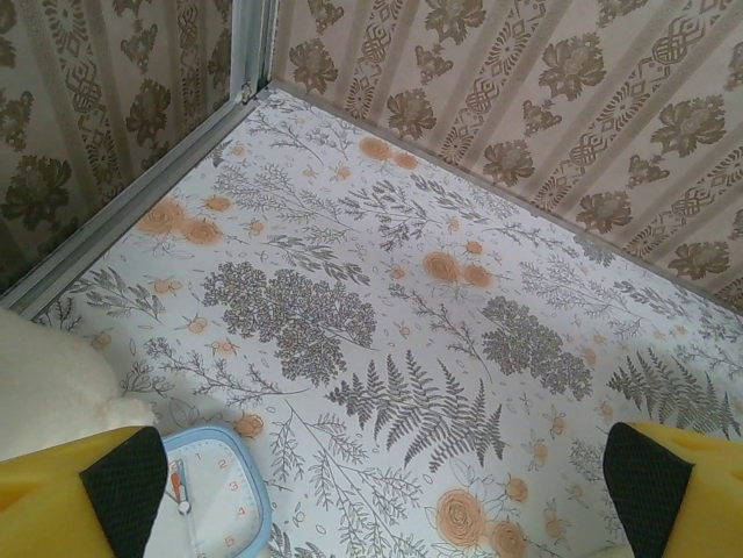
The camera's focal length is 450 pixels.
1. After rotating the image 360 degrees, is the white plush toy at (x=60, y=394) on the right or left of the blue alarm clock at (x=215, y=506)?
left
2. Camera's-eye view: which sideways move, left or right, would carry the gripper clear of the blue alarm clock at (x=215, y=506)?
right
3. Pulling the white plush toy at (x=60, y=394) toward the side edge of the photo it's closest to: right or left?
left
